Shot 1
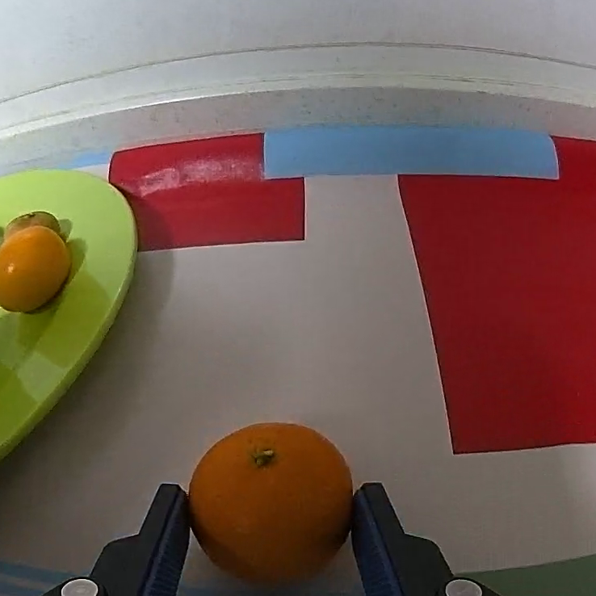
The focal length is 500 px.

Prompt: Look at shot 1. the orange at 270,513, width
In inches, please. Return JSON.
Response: {"estimate_in": 1.5}

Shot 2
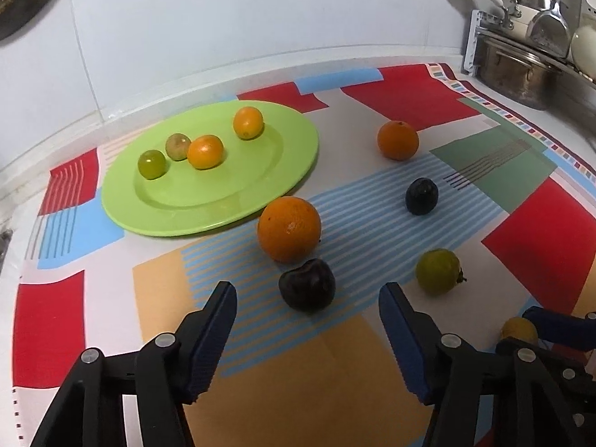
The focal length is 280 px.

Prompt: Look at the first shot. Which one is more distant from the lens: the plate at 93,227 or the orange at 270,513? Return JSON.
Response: {"estimate": "plate"}

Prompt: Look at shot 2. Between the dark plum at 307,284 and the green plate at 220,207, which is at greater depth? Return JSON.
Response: {"estimate": "green plate"}

